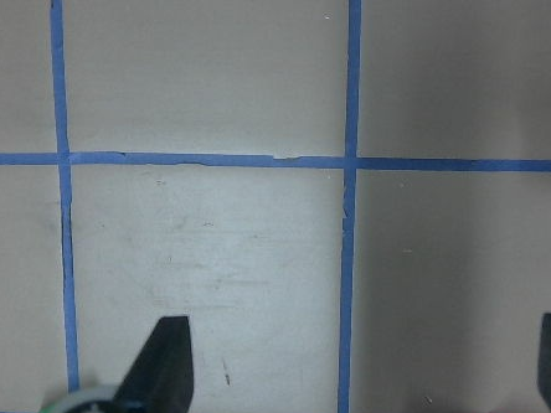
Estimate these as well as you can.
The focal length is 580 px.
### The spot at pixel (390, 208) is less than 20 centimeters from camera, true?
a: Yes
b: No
b: No

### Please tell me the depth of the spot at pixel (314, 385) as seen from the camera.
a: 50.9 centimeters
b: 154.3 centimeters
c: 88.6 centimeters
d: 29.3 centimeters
a: 50.9 centimeters

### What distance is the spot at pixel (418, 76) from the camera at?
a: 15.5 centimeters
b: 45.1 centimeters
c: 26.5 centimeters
b: 45.1 centimeters

